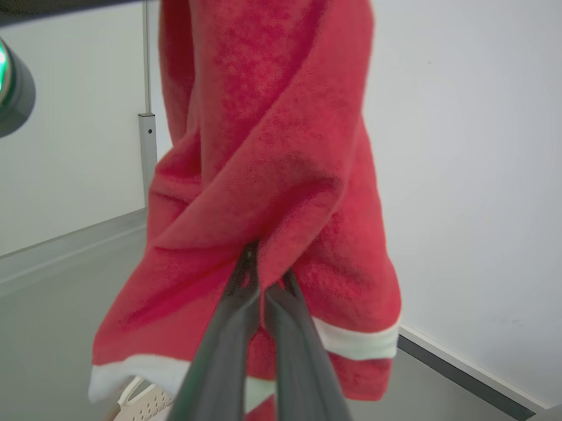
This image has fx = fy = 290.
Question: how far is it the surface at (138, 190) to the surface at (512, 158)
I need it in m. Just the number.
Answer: 0.875

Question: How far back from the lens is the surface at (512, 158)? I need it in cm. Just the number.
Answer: 49.4

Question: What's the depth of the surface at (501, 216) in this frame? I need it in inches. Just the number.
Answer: 20.7

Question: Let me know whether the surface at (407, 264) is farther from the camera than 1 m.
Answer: no

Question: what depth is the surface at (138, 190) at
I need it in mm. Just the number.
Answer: 823

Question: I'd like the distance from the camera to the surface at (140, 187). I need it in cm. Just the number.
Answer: 82.2

